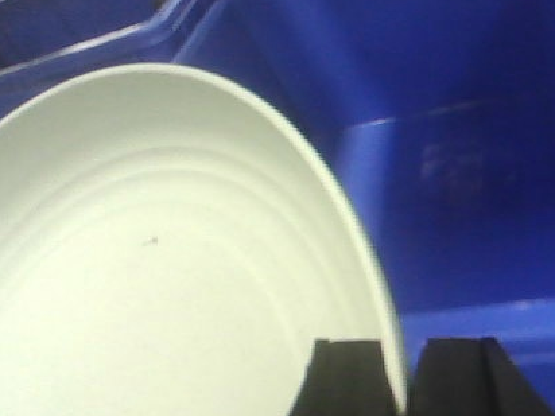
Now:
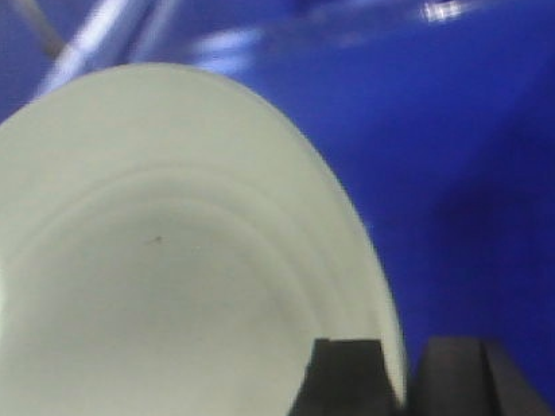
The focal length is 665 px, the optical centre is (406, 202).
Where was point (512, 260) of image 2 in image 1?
[495, 128]
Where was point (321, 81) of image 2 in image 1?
out of view
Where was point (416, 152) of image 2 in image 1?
[427, 51]
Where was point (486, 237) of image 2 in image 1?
[478, 116]
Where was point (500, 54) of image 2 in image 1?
out of view
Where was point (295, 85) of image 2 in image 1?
out of view
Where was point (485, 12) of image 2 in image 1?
out of view
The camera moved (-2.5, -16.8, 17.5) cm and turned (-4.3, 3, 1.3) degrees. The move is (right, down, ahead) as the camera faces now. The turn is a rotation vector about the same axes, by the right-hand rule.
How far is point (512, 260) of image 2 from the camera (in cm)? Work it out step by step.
In image 1: (495, 128)
Lens distortion: small
Without the rotation = (495, 128) rotated by (4.3, -3, -1.3) degrees = (458, 76)
Shift in y = 76 - 260 = -184 px
Pixels from centre = 76 - 202 = -126 px
Depth = (focal length × move down - pixels from centre × move ahead) / shift = (665 × (-16.8) - (-126) × 17.5) / (-184) = (-11172 - (-2205)) / (-184) = -8967 / (-184) = 48.7 cm
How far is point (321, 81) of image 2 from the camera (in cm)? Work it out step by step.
In image 1: out of view, so can't triangulate
Depth ≈ 44.4 cm
